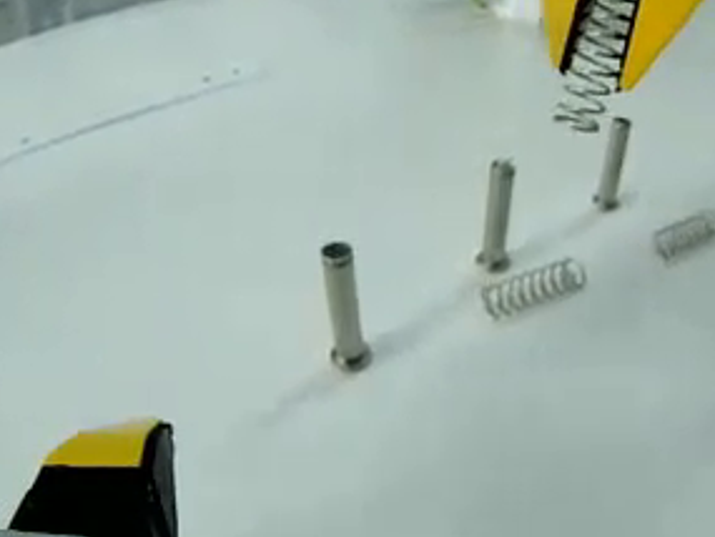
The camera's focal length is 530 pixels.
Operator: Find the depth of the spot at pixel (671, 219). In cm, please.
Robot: 28.3 cm
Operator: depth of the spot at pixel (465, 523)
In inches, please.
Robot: 6.4 in
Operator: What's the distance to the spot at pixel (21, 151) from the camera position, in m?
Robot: 0.409 m
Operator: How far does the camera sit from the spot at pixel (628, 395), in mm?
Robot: 192 mm
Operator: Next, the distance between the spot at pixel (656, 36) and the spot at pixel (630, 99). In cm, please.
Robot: 36.6 cm
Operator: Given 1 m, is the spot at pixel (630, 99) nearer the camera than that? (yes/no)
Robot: yes
